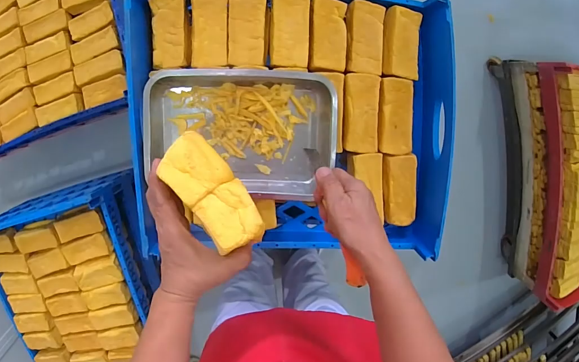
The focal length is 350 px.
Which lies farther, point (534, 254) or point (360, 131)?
point (534, 254)

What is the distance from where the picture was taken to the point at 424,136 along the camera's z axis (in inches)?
25.64

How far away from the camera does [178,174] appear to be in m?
0.322

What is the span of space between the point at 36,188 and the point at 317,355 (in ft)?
3.370

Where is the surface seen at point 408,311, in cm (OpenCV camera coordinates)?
(13.0, 12.8, 33.1)

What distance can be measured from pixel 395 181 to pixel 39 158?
1019mm

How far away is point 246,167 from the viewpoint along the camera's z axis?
1.935 feet

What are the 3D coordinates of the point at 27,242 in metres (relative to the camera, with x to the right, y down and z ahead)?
(-0.663, 0.132, 0.690)

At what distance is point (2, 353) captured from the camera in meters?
0.761

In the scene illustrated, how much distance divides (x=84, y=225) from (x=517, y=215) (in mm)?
1335

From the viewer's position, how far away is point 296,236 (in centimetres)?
66.5

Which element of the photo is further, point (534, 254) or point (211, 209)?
point (534, 254)

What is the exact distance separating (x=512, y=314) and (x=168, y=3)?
64.37 inches

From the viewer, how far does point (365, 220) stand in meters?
0.372

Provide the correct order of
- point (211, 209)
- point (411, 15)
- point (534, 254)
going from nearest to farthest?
1. point (211, 209)
2. point (411, 15)
3. point (534, 254)

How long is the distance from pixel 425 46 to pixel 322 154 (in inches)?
12.45

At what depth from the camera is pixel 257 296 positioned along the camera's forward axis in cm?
79.6

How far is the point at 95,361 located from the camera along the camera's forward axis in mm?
781

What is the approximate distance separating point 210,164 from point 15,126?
75.1 cm

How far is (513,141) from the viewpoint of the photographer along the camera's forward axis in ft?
3.312

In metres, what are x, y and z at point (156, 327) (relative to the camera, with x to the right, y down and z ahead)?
(-0.139, 0.155, 0.326)

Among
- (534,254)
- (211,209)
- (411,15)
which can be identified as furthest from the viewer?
(534,254)
